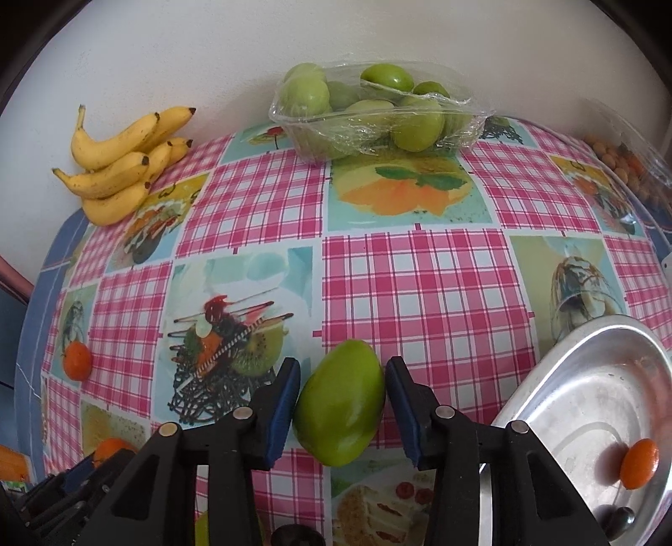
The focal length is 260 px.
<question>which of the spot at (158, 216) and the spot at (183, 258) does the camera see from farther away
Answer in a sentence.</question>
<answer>That would be the spot at (158, 216).</answer>
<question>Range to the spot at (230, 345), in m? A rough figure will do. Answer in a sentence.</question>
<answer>It's roughly 0.14 m from the lens.</answer>
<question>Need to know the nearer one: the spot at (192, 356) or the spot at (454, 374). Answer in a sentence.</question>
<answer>I'd say the spot at (454, 374).</answer>
